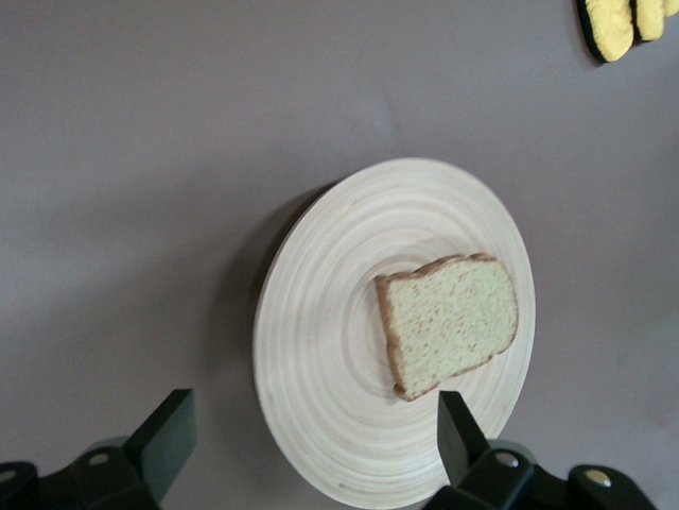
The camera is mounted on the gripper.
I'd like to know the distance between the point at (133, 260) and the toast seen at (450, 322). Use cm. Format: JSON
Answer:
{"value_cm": 27.0}
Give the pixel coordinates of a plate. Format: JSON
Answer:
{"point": [329, 351]}
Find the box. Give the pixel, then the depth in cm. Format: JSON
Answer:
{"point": null, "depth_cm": null}
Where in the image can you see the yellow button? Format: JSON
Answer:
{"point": null}
